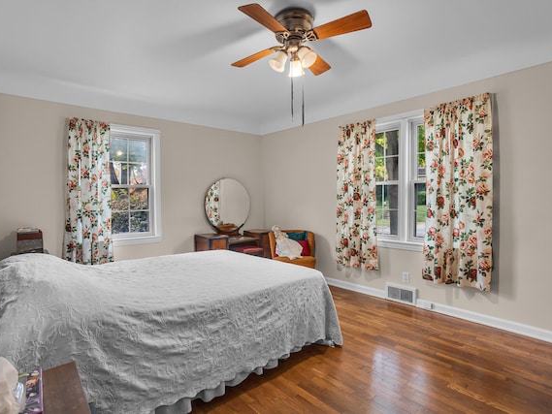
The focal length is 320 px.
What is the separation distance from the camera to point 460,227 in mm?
3278

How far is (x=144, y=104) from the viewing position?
166 inches

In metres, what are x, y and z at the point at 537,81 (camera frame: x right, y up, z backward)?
(2.30, 1.10, -2.89)

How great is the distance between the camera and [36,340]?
1.46 m

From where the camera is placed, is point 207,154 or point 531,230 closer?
point 531,230

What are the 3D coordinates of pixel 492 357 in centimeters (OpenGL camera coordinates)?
(169, -118, -256)

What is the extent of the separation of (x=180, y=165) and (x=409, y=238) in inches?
127

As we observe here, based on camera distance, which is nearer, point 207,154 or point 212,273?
point 212,273

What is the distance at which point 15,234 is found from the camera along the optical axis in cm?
334

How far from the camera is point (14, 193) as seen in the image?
3349 millimetres

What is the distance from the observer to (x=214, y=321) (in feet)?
6.46

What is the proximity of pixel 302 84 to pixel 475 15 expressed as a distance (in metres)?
1.77

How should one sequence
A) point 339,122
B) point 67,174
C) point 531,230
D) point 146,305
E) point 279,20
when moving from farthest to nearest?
point 339,122, point 67,174, point 531,230, point 279,20, point 146,305

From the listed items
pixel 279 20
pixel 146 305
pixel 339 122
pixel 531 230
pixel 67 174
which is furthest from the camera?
pixel 339 122

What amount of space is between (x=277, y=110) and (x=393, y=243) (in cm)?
251

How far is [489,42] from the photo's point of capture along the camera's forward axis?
9.15ft

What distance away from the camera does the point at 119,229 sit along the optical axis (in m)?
4.18

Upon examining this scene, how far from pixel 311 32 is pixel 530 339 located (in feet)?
10.4

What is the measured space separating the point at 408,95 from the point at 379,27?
1.41 metres

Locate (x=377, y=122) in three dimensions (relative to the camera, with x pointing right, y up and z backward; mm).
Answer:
(1264, 1050, -4027)

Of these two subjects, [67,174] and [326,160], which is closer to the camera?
[67,174]

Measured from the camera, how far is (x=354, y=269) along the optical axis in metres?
4.32

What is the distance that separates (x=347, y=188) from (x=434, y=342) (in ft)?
6.72
